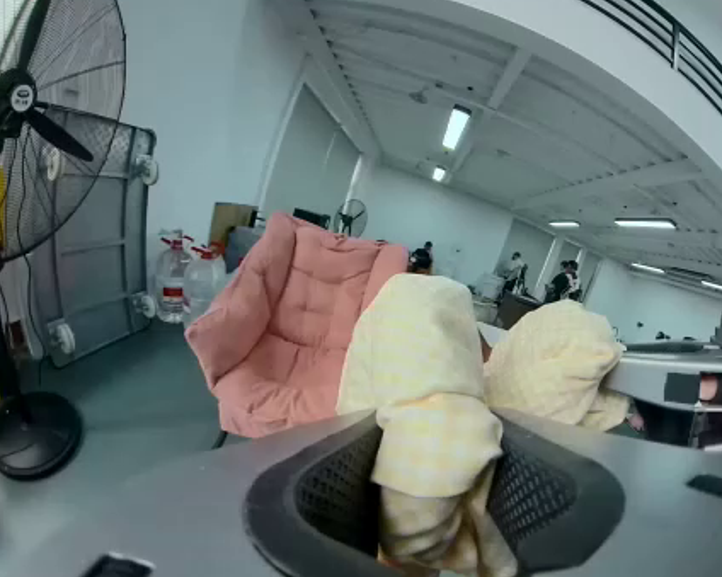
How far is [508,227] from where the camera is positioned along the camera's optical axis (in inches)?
200.23

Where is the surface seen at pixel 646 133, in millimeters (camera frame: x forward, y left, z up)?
(1220, -2516, 1497)

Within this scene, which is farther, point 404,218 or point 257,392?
point 404,218

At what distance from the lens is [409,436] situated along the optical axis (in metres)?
0.09

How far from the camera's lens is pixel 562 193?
356.7 centimetres

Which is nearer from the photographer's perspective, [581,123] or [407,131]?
[581,123]

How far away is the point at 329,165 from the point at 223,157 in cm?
262.2

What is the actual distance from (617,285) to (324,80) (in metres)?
6.95

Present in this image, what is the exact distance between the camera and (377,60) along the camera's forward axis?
237.6 centimetres

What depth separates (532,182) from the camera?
3.90 metres

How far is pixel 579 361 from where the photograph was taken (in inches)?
4.51

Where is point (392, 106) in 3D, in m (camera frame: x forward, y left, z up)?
(3.437, -0.350, 2.770)

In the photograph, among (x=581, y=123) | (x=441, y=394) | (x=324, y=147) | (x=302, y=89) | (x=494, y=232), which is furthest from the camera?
(x=494, y=232)

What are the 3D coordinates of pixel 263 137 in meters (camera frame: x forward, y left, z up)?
(2.410, 1.041, 1.489)

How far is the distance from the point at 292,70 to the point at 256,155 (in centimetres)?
96.5

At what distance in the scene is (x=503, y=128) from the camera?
269.4 centimetres

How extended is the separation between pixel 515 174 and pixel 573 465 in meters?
5.24

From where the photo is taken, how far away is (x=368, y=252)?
1.22 metres

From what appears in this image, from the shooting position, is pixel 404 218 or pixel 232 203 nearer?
pixel 232 203

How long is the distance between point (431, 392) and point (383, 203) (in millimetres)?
6061

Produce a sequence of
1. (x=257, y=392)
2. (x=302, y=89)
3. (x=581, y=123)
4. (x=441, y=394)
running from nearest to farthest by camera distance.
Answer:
(x=441, y=394) → (x=257, y=392) → (x=581, y=123) → (x=302, y=89)

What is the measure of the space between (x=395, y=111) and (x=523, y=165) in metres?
2.30

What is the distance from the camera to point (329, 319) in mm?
1153
